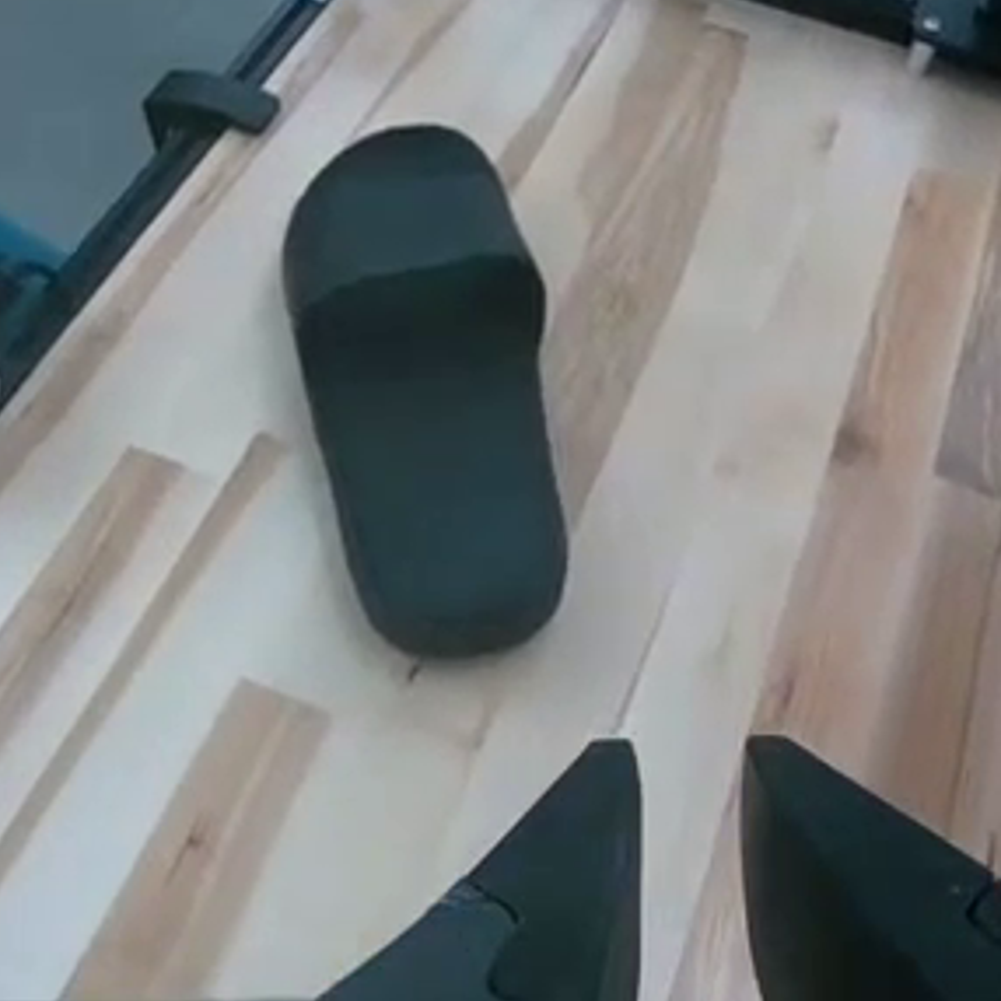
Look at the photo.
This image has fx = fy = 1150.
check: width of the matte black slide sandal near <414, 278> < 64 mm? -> Nope.
